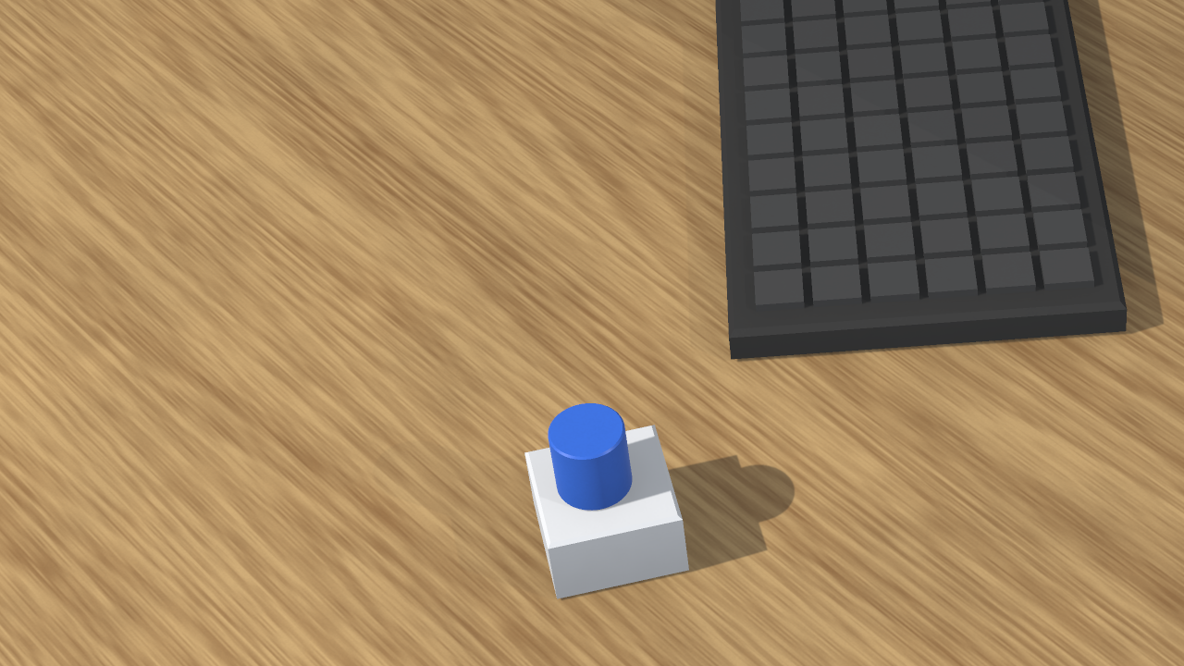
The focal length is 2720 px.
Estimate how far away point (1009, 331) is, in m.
0.895
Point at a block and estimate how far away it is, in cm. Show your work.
Pixel: (615, 530)
Endpoints: (539, 526), (675, 496)
Size in the image = sqrt((675 - 539)^2 + (526 - 496)^2) = 139 px
Physical size: about 4.2 cm
Distance from the camera = focal length * physical size / size in the image = 2720 * 4.2 / 139 = 82.2 cm
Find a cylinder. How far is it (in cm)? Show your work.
Pixel: (590, 456)
Endpoints: (581, 404), (599, 508)
Size in the image = sqrt((599 - 581)^2 + (508 - 404)^2) = 106 px
Physical size: about 3.2 cm
Distance from the camera = focal length * physical size / size in the image = 2720 * 3.2 / 106 = 82.1 cm
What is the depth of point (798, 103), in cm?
97.2
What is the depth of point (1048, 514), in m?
0.844
